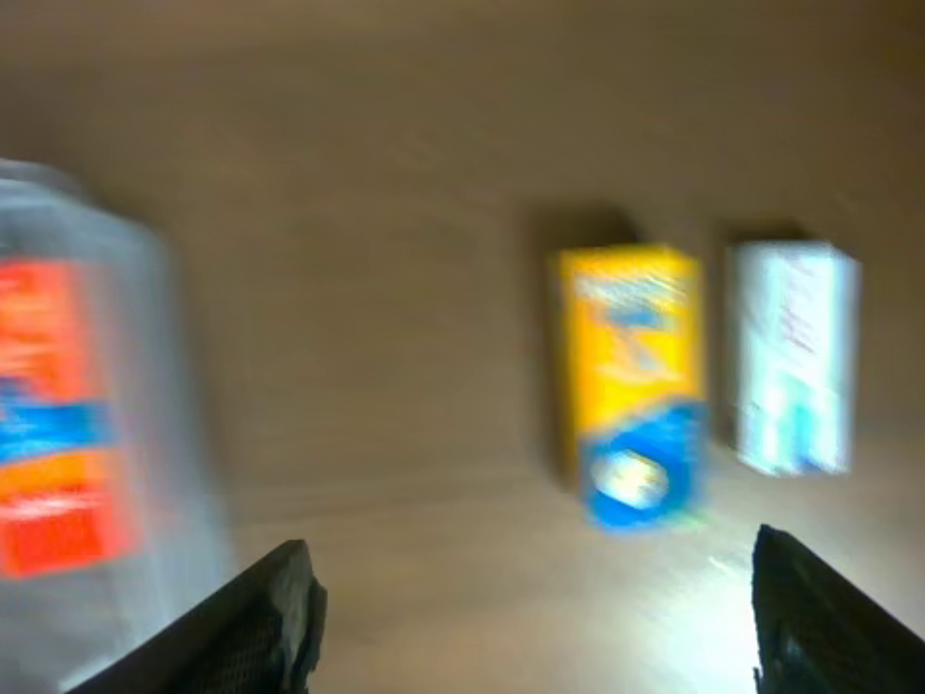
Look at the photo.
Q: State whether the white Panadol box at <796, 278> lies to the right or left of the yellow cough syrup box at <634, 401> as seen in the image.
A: Right
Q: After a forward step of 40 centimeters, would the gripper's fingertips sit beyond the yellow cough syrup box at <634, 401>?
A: Yes
